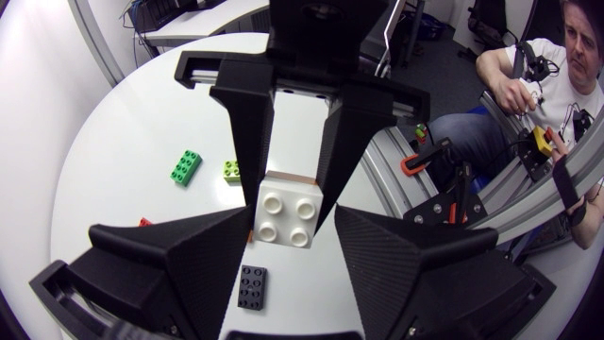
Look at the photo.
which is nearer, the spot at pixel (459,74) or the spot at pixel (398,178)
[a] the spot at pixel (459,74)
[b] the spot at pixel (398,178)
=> [b]
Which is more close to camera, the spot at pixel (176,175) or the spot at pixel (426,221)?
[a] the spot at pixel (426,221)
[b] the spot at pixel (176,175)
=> [a]
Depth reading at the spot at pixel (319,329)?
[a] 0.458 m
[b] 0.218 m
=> [b]
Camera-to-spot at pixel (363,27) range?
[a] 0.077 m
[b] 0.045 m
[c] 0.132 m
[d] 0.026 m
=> [a]
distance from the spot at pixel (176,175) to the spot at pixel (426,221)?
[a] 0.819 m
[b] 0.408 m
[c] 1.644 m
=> [b]
